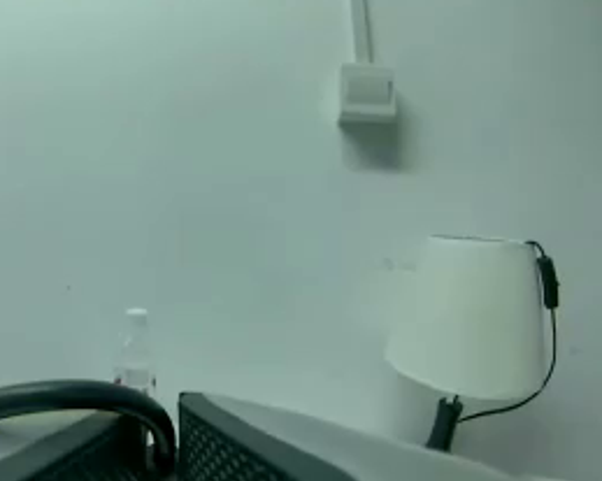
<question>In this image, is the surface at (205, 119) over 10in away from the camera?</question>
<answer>Yes.</answer>
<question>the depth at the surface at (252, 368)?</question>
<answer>0.576m.</answer>
